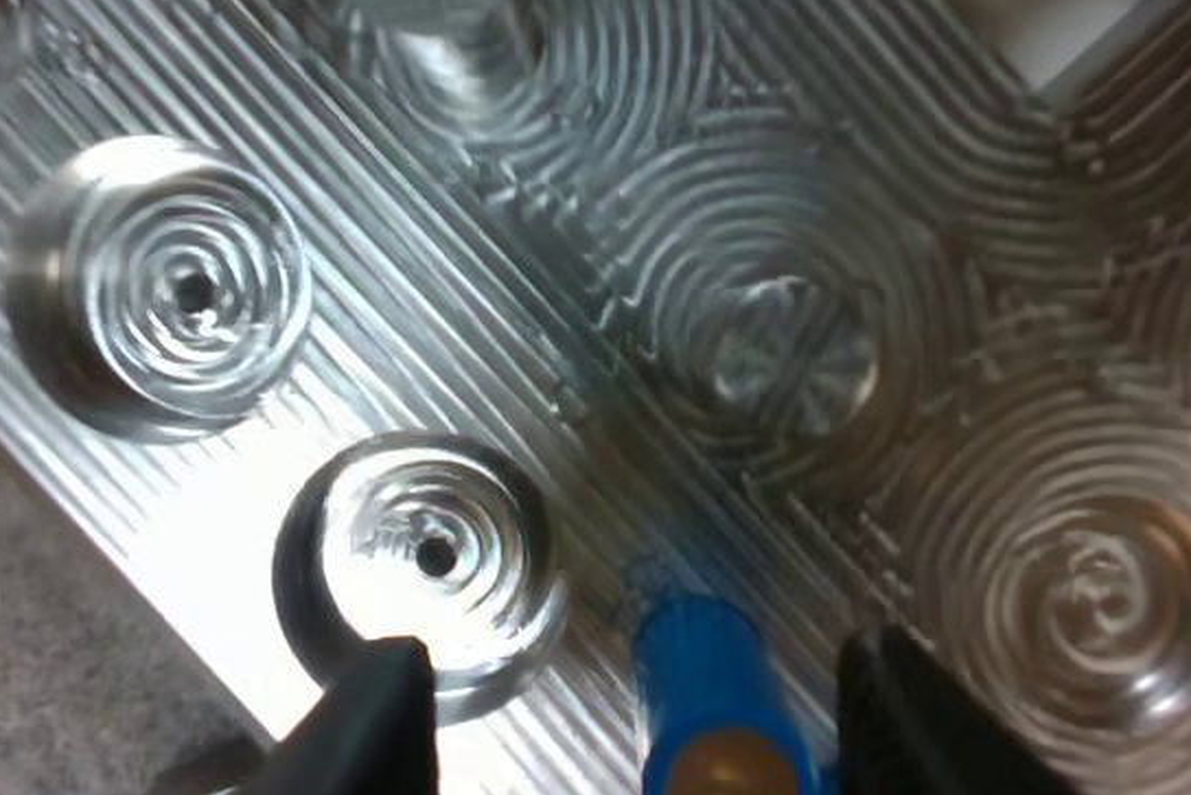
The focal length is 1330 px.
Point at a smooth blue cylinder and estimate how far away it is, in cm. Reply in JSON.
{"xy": [708, 680], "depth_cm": 15.2}
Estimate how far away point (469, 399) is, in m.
0.179
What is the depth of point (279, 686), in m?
0.182
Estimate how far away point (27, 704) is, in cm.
24.1
